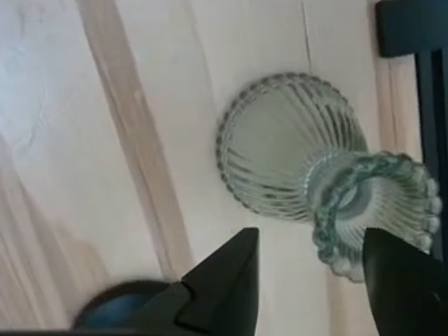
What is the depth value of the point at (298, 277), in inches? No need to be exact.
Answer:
9
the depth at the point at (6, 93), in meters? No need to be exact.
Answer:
0.19
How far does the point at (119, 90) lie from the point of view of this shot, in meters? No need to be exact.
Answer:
0.20
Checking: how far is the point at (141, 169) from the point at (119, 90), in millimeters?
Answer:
38
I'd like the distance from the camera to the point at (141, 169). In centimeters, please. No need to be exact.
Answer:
21
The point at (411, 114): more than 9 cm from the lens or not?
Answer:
yes
